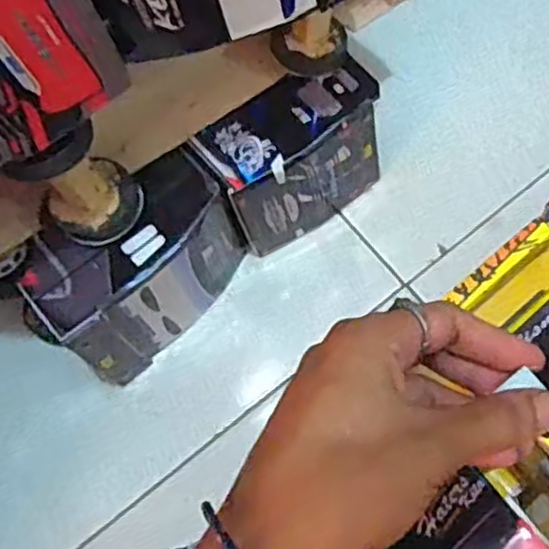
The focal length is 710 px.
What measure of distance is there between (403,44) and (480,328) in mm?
555

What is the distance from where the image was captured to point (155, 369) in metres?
0.670

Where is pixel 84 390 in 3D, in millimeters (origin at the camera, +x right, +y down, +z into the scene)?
(-159, 99, 675)

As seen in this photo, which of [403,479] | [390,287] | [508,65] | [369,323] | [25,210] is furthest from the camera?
[508,65]

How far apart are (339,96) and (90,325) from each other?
10.29 inches

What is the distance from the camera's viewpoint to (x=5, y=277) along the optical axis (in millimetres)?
584

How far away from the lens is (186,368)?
2.217 ft

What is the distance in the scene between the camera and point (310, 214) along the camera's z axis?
2.180 feet

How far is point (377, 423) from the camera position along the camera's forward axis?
242 mm

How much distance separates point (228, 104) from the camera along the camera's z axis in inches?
23.89

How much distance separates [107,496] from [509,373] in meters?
0.453

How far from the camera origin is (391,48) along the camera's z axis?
76.2 centimetres

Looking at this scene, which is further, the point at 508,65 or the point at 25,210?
the point at 508,65

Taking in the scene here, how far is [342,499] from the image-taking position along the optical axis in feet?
0.754

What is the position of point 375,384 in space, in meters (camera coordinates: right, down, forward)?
(0.036, 0.038, 0.252)

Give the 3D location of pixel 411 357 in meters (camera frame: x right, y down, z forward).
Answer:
(0.053, 0.032, 0.272)

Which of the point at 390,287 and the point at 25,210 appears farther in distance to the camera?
the point at 390,287

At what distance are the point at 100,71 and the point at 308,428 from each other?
0.265 meters

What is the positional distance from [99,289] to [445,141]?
0.383 meters

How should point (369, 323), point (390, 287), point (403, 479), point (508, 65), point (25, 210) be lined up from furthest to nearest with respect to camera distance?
point (508, 65)
point (390, 287)
point (25, 210)
point (369, 323)
point (403, 479)

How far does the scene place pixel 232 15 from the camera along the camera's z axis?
0.426 metres

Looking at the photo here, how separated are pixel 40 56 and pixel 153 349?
31.3cm
